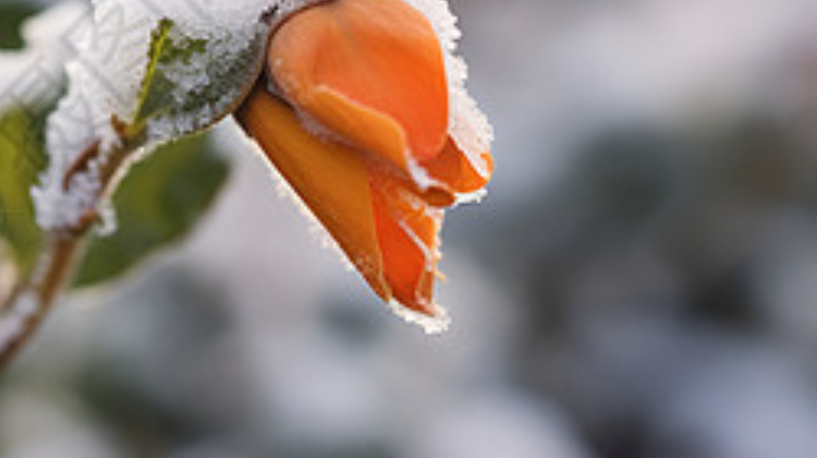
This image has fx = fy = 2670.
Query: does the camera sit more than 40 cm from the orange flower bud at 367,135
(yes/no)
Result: no
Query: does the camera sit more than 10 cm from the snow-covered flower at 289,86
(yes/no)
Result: yes
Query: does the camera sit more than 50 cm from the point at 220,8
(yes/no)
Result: no
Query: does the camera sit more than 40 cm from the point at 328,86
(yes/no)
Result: no
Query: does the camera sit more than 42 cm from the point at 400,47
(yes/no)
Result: no
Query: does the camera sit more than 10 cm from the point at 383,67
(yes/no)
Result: yes
